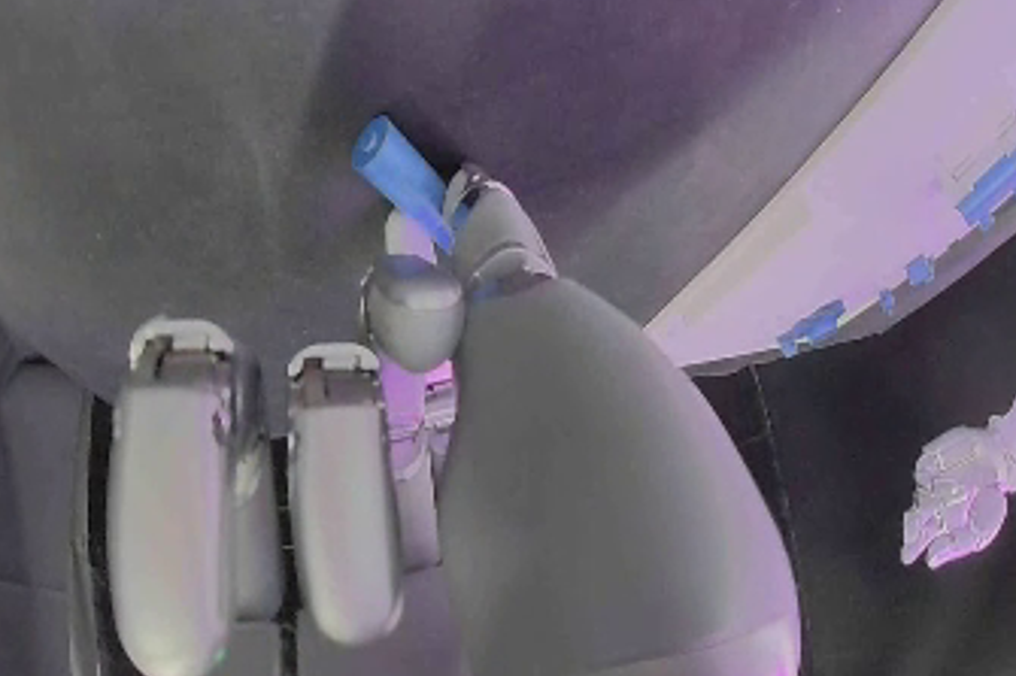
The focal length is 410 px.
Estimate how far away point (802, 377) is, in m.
0.90
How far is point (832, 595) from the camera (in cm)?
74.9
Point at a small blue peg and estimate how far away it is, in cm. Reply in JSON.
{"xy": [395, 162], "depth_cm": 10.5}
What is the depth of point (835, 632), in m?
0.72
